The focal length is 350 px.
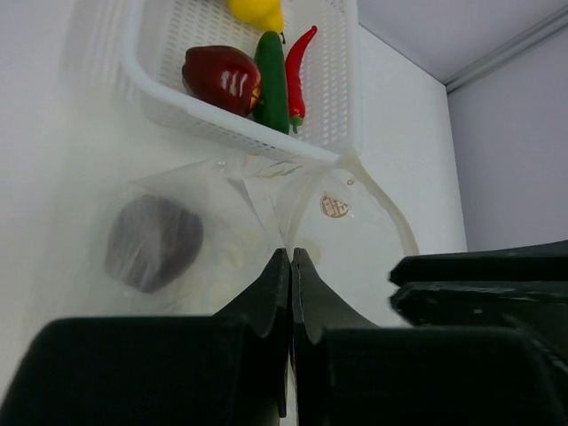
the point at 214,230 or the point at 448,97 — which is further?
the point at 448,97

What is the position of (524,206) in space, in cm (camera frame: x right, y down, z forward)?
(44.2, -1.4, 64.1)

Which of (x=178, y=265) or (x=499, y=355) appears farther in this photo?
(x=178, y=265)

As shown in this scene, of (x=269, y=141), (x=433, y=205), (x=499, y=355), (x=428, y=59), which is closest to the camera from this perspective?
(x=499, y=355)

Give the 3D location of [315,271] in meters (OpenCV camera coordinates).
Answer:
(0.009, 0.019, 0.115)

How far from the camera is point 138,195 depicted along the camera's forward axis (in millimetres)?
347

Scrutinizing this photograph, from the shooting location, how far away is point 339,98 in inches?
17.34

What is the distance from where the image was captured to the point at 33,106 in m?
0.32

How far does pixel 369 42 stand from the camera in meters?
0.67

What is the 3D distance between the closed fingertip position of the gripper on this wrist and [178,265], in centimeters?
22.9

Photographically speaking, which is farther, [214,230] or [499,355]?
[214,230]

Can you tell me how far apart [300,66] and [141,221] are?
313mm

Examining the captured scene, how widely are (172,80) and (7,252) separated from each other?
240 millimetres

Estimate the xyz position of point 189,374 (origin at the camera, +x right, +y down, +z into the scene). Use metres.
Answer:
(-0.009, 0.014, 0.031)

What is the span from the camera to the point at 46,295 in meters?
0.28

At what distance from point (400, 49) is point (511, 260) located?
72.0 centimetres

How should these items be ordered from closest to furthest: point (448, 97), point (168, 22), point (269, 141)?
point (269, 141) → point (168, 22) → point (448, 97)

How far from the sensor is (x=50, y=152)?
0.31m

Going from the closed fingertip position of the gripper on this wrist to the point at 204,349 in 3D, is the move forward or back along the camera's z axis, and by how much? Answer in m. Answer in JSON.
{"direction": "back", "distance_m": 0.117}

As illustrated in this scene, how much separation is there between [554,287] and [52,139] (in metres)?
0.38

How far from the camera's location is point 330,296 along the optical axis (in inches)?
3.64

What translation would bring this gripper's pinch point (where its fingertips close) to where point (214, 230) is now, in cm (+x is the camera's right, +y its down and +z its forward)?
(-8.1, -0.1, 22.4)

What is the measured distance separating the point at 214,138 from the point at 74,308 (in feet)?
0.72

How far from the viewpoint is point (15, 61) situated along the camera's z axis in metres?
0.32

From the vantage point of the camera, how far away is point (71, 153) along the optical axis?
323 mm

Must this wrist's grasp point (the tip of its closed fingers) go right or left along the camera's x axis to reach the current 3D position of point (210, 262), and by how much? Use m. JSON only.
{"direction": "left", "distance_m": 0.083}

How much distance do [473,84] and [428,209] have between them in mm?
370
